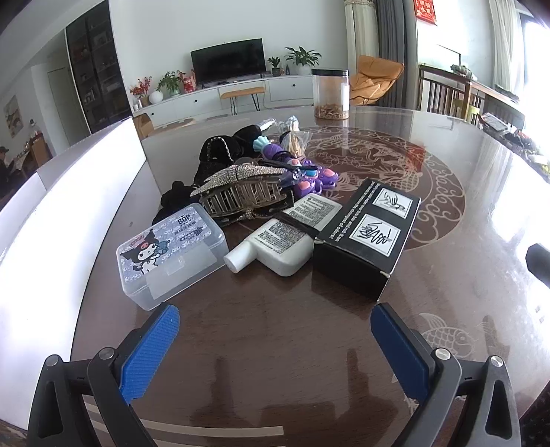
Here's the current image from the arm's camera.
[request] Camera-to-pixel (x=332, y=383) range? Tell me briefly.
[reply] Roughly 10.3 cm from the viewpoint.
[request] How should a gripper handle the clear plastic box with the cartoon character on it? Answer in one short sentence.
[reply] Grip it gently by its opposite sides so the thin plastic isn't crushed.
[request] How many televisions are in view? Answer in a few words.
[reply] Just one television.
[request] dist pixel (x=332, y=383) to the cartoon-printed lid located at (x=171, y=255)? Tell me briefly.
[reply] The distance is about 13.0 cm.
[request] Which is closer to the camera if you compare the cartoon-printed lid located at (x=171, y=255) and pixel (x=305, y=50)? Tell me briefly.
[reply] I'd say the cartoon-printed lid located at (x=171, y=255).
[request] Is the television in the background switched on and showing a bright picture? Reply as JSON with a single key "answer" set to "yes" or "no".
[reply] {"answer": "no"}
